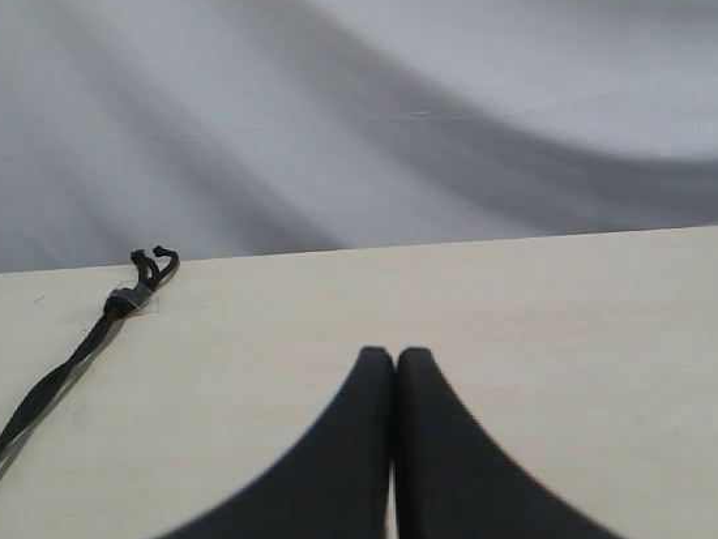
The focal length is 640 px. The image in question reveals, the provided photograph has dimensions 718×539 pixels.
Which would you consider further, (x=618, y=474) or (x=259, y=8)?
(x=259, y=8)

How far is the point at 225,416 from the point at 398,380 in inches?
15.70

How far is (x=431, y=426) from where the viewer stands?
88 millimetres

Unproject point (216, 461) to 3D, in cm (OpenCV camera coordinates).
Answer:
(-9.4, 12.6, 43.7)

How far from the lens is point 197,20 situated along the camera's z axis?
2.516 ft

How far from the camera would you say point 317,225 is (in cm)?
90.5

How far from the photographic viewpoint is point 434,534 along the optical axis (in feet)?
0.20

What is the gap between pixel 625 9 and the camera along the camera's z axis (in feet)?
2.33

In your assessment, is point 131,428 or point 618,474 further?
point 131,428

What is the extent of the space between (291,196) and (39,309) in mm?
345

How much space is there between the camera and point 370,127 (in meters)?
0.81

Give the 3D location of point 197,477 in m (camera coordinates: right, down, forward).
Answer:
(-0.103, 0.132, 0.425)

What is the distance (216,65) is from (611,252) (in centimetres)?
51.5

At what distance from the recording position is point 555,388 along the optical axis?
0.46 meters

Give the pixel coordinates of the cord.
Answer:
(51, 383)

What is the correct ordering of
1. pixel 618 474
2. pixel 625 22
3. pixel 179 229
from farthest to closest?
1. pixel 179 229
2. pixel 625 22
3. pixel 618 474

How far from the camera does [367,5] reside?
2.403 feet

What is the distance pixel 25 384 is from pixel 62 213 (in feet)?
1.50
